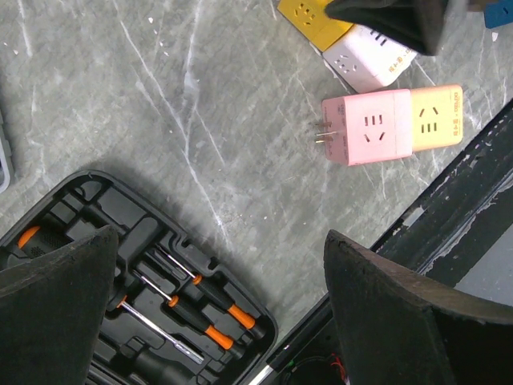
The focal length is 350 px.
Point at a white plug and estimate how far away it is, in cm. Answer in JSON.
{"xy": [369, 59], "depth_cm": 28.8}
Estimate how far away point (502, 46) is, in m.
0.383
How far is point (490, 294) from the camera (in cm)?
44.2
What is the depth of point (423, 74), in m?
0.366
